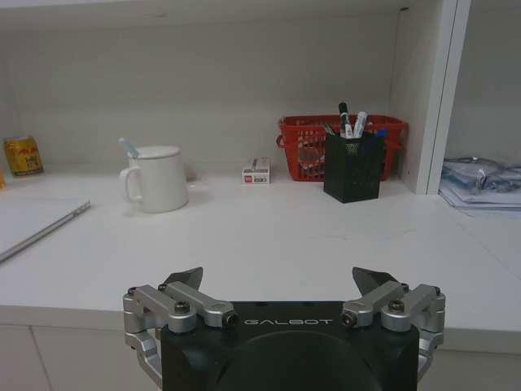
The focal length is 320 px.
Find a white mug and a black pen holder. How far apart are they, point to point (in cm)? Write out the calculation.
White mug: at (157, 177), depth: about 50.2 cm
Black pen holder: at (352, 164), depth: about 52.3 cm
Gap in the image plane: about 31.3 cm
Depth gap = 52.3 - 50.2 = 2.1 cm
Total distance = sqrt(gap in the image plane^2 + depth gap^2) = sqrt(31.3^2 + 2.1^2) = 31.4 cm
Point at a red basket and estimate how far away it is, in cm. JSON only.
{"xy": [303, 142], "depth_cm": 61.3}
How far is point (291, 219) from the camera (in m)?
0.482
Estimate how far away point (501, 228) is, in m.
0.432
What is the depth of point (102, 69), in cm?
77.8
